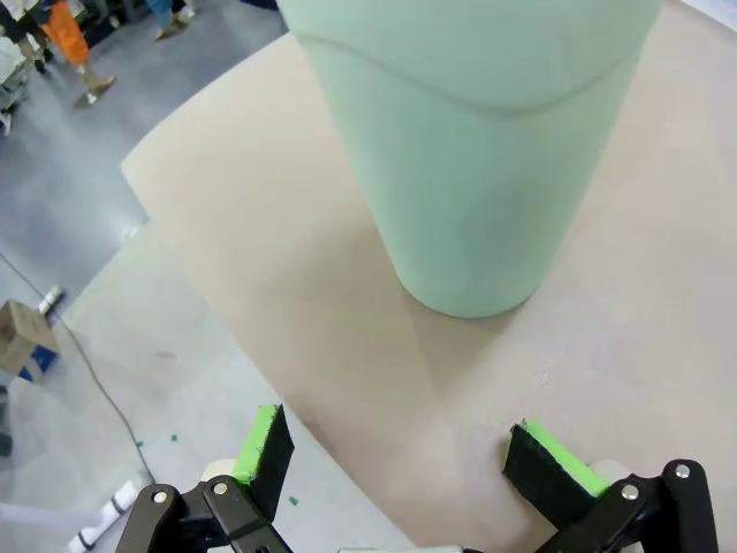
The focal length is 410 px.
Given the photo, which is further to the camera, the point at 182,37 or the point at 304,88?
the point at 182,37

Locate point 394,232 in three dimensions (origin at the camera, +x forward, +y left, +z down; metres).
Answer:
(0.124, -0.005, -0.020)

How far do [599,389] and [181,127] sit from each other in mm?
288

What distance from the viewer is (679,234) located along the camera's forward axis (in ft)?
0.496

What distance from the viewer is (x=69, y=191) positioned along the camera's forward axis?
1.772 metres

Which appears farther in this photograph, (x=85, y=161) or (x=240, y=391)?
(x=85, y=161)

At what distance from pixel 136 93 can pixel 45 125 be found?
1.112 metres

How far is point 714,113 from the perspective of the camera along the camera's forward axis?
17.7 centimetres

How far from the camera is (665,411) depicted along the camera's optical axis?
124 millimetres

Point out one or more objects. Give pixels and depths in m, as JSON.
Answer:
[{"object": "cup", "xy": [485, 150], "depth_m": 0.078}]

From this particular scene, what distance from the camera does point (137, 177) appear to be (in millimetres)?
237

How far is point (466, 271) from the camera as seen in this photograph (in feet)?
0.406

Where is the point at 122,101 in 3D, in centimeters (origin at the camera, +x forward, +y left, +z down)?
(204.5, 157.6, -121.0)

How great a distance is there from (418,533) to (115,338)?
4.958ft

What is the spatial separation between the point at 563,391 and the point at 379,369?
0.225 ft

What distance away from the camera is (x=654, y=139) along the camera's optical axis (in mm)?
175

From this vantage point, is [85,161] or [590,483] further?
[85,161]

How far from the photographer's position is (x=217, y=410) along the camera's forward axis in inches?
43.74
